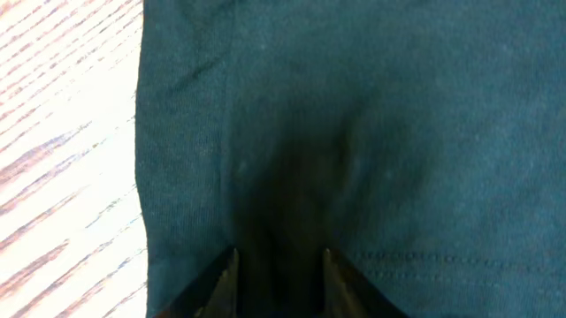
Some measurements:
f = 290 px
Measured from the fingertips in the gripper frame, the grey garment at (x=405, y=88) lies 0.04 metres right, 0.05 metres up and 0.02 metres forward.
